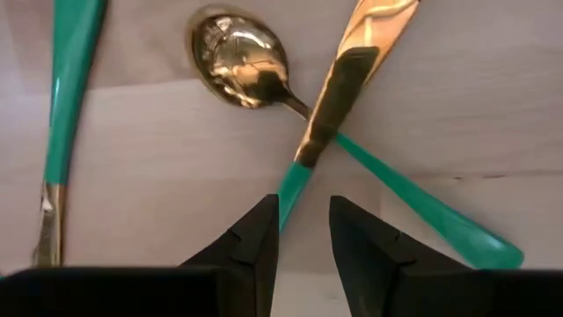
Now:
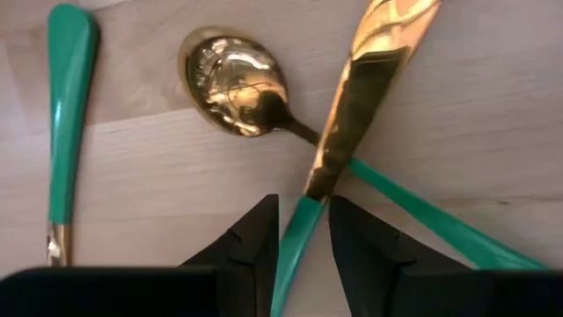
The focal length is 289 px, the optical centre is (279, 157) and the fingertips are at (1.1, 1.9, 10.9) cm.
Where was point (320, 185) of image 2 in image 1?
[309, 155]
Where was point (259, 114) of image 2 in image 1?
[259, 89]
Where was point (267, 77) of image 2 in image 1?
[269, 55]
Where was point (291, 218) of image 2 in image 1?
[283, 182]
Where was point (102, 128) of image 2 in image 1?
[105, 93]
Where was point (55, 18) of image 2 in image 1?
out of view
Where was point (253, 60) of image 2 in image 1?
[256, 38]
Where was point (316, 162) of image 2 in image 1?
[306, 135]
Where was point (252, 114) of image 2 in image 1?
[252, 88]
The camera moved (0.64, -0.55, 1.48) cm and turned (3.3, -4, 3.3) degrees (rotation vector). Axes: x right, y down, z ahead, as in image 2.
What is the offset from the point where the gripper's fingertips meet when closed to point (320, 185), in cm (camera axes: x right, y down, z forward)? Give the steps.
Match in image 1: (309, 155)
Lens distortion: small
With the camera's turn undone = (309, 155) rotated by (-3.3, 4, -3.3) degrees = (330, 169)
Parallax in y = 169 - 185 = -16 px
Pixels from centre = 169 - 157 = 12 px
Depth = (focal length * move down - pixels from centre * move ahead) / parallax = (289 * (-0.55) - 12 * 1.48) / (-16) = (-158.95 - 17.76) / (-16) = -176.71 / (-16) = 11.0 cm
Right of the camera = (x - centre x) * depth / focal length = (320 - 279) * 11.0 / 289 = 1.6 cm
Down from the camera = (y - centre y) * depth / focal length = (185 - 157) * 11.0 / 289 = 1.1 cm
From the fingertips = (right, down, depth) - fingertips = (1.6, 1.1, 11.0) - (1.1, 1.9, 10.9) = (0.5, -0.8, 0.1) cm
Between the fingers? yes
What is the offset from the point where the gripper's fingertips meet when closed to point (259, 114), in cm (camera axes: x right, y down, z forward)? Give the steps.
Match in image 1: (259, 89)
Lens distortion: small
With the camera's turn undone = (259, 89) rotated by (-3.3, 4, -3.3) degrees = (276, 107)
Parallax in x = 276 - 259 = 17 px
Pixels from centre = 276 - 279 = -3 px
Depth = (focal length * move right - pixels from centre * move ahead) / parallax = (289 * 0.64 - (-3) * 1.48) / 17 = (184.96 - (-4.44)) / 17 = 189.4 / 17 = 11.1 cm
Right of the camera = (x - centre x) * depth / focal length = (259 - 279) * 11.1 / 289 = -0.8 cm
Down from the camera = (y - centre y) * depth / focal length = (114 - 157) * 11.1 / 289 = -1.7 cm
From the fingertips = (right, down, depth) - fingertips = (-0.8, -1.7, 11.1) - (1.1, 1.9, 10.9) = (-1.9, -3.6, 0.2) cm
Between the fingers? no
